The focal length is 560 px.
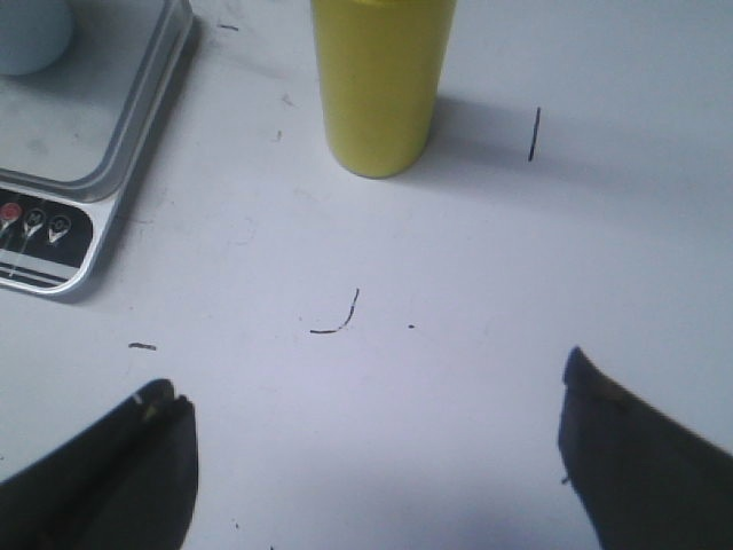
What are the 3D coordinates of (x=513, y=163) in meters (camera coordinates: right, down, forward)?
(0.092, -0.060, 0.347)

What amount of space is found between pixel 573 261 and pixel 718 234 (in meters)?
0.089

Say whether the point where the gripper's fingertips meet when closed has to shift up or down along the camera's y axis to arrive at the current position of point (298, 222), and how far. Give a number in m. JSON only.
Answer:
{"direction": "up", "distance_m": 0.055}

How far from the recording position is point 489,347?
312 mm

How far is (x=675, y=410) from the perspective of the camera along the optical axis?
30.2 centimetres

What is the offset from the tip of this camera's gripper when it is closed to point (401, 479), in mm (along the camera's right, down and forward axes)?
(17, 80, 174)

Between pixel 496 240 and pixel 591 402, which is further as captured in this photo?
pixel 496 240

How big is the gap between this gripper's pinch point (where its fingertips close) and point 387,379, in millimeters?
192

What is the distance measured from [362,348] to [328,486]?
0.237ft

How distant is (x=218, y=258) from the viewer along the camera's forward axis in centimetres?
32.6

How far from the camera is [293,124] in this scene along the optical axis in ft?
1.159

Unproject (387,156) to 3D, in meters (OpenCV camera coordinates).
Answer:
(0.014, -0.059, 0.315)

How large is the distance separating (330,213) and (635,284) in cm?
18.0

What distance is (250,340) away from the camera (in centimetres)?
31.2

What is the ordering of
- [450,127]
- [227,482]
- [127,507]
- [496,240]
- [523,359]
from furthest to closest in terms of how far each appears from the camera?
[450,127] → [496,240] → [523,359] → [227,482] → [127,507]

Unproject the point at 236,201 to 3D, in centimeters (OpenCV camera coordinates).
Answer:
(-7.6, -3.6, 33.7)

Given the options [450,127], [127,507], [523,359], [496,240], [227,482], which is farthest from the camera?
[450,127]

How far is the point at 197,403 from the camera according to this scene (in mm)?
301

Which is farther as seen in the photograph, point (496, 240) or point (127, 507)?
point (496, 240)

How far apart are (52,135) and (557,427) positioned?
312 mm

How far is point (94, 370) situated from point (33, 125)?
5.40 inches

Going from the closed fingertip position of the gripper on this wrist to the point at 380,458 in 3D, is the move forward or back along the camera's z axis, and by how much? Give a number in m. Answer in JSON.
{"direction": "forward", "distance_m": 0.177}

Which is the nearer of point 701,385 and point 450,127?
point 701,385

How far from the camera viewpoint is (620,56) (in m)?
0.372

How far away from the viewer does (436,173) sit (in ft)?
1.131

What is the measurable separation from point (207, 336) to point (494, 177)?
0.193 metres

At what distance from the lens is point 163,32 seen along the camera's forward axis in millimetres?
330
